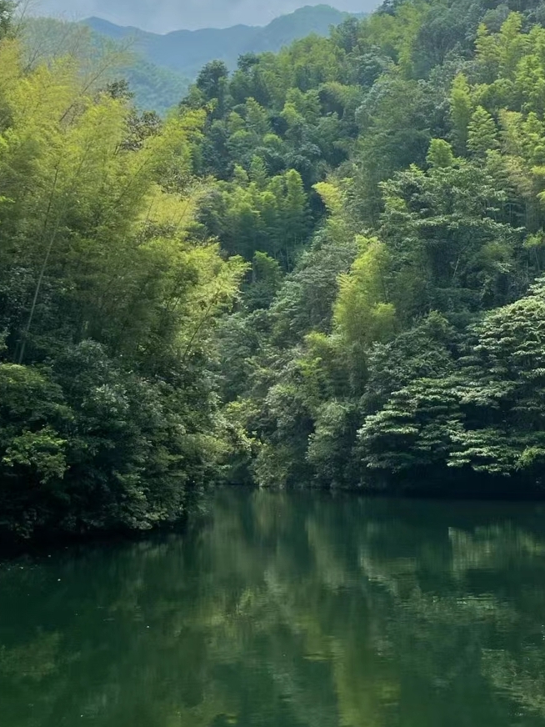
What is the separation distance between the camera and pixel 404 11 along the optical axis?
7446 cm

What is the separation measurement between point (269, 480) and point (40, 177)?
28299 mm

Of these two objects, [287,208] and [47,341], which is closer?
[47,341]

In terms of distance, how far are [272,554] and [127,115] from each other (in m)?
15.1

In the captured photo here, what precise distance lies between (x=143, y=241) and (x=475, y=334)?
17.5 metres

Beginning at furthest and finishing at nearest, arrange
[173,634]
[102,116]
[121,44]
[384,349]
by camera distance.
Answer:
[384,349]
[121,44]
[102,116]
[173,634]

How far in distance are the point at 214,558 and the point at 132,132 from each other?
14778mm

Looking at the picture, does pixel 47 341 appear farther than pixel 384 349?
No

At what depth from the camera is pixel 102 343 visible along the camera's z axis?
27.3 meters

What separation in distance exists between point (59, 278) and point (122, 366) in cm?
314

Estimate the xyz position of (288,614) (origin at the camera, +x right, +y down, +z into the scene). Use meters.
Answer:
(0.28, 4.29, 16.85)

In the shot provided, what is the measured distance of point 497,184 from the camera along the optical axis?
4356cm

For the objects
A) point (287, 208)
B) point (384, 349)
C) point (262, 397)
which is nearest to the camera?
point (384, 349)

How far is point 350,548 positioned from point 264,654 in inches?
465

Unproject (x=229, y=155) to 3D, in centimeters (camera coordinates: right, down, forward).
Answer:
(-312, -1514, 6993)

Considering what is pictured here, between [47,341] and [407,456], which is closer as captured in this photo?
[47,341]

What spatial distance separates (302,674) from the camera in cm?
1261

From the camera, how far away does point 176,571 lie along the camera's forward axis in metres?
21.7

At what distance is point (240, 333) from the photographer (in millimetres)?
53901

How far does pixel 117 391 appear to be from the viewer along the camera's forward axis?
81.8ft

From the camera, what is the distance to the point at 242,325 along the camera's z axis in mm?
54223

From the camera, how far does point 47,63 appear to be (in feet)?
96.2

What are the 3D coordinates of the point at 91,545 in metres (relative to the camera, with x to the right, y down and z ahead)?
(-4.69, 4.71, 25.48)
